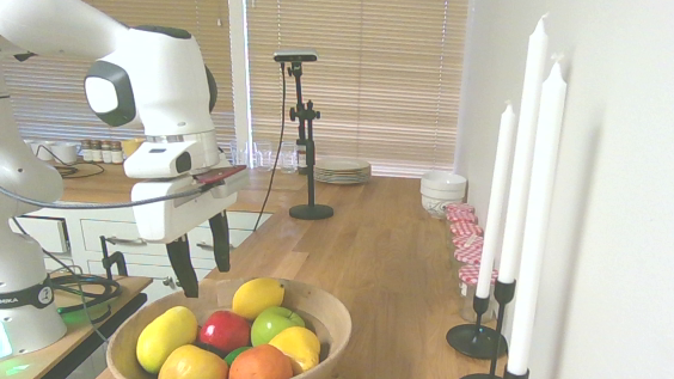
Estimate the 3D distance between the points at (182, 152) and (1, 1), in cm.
37.5
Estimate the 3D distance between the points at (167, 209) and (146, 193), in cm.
3.0
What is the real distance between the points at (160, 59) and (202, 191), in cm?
17.6
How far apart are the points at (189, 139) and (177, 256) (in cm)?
15.5
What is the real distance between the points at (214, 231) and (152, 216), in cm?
15.4
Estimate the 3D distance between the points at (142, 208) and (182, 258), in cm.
9.1
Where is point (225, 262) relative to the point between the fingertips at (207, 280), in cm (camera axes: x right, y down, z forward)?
1.6, -2.5, 3.1
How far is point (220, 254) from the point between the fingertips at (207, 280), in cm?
4.8
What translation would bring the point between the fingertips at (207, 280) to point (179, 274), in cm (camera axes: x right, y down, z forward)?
-1.5, -1.4, -5.9
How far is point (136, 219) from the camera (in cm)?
56.7
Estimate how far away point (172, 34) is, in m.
0.56
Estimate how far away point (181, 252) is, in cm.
61.9
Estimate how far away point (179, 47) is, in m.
0.57
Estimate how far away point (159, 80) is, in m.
0.56
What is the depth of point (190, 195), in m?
0.62
